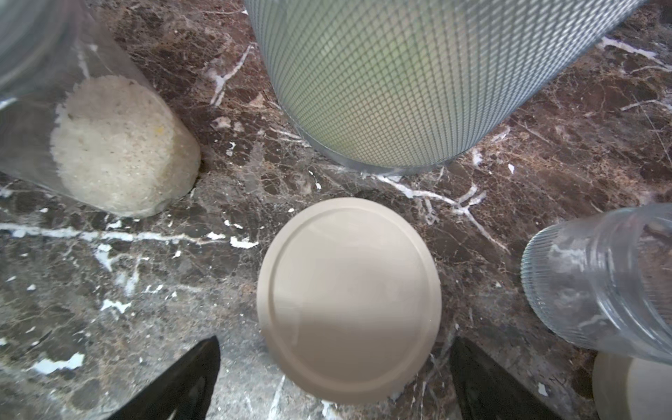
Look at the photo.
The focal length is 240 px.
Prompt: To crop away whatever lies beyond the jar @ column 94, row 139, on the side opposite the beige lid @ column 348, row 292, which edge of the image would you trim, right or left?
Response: left

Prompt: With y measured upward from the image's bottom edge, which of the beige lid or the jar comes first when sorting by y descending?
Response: the jar

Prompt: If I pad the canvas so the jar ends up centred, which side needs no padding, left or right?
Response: right

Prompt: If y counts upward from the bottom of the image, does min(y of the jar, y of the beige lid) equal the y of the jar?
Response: no

